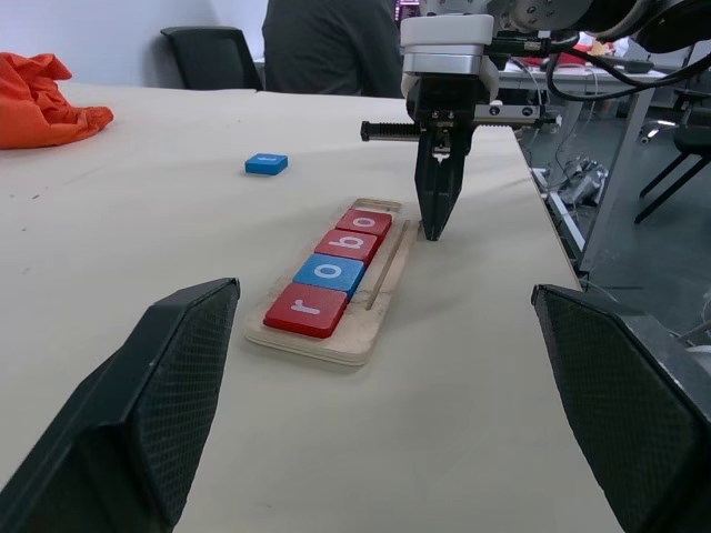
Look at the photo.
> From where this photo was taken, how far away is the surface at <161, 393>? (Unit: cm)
About 6.3 centimetres
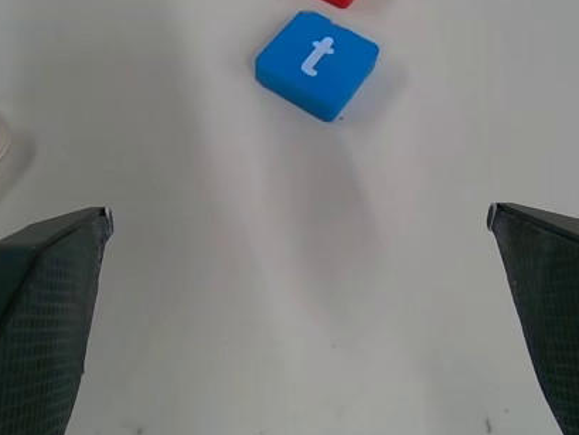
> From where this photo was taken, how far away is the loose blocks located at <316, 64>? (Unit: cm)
About 18.4 centimetres
